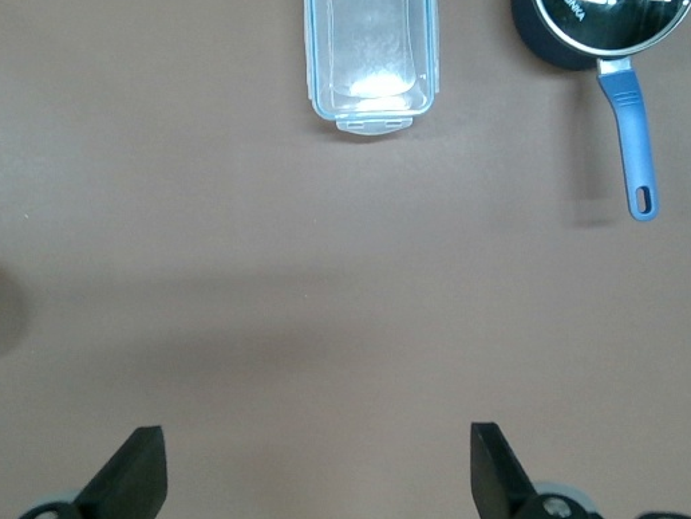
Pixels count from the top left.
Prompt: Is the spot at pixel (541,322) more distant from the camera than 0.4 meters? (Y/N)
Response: Y

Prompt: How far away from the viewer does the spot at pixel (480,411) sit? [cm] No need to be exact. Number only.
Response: 67

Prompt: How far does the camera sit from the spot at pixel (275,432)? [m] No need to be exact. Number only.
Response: 0.67

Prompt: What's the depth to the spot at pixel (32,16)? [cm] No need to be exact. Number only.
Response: 61

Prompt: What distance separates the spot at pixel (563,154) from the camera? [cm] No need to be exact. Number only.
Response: 62

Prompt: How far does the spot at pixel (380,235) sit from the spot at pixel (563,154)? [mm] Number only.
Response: 241

